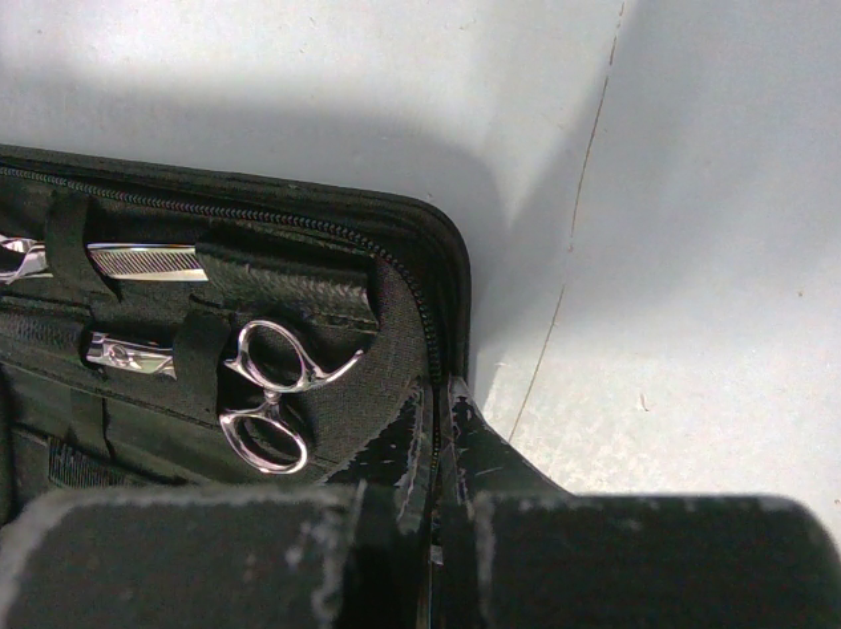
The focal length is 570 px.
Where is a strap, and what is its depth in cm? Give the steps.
Pixel: (73, 271)
Edges: (57, 191), (86, 292)
Size in pixels = sqrt((86 - 57)^2 + (292 - 191)^2) = 105 px
Real size ≈ 3.3 cm
Distance from the camera = focal length * real size / size in pixels = 570 * 3.3 / 105 = 17.9 cm
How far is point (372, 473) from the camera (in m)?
0.083
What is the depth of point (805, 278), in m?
0.117
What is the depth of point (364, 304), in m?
0.145
